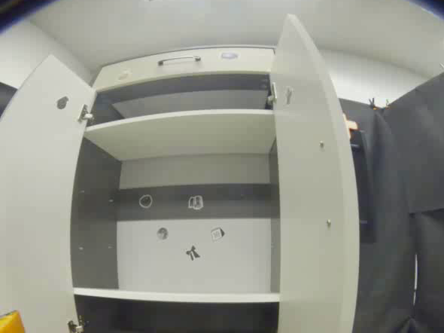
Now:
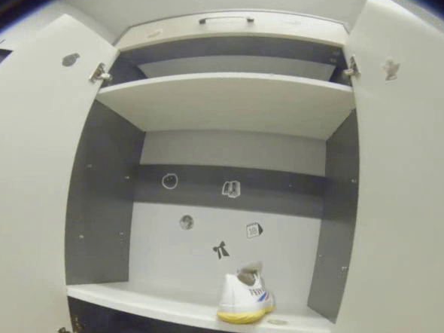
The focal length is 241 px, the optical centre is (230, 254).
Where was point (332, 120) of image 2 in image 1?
[267, 138]
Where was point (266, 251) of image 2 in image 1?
[229, 249]
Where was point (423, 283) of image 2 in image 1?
[310, 233]
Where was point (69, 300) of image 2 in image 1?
[75, 298]
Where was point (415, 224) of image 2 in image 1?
[303, 201]
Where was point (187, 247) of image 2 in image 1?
[164, 254]
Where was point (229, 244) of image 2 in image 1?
[199, 247]
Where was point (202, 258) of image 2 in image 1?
[178, 260]
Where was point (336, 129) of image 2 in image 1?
[272, 145]
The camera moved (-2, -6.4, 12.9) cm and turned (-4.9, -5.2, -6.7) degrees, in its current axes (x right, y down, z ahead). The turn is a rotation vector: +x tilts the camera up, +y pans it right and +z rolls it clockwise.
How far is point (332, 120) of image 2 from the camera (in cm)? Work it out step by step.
In image 1: (267, 138)
Lens distortion: too large to triangulate
Depth ≈ 40.1 cm
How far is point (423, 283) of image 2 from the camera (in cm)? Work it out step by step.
In image 1: (310, 233)
Lens distortion: too large to triangulate
Depth ≈ 13.8 cm
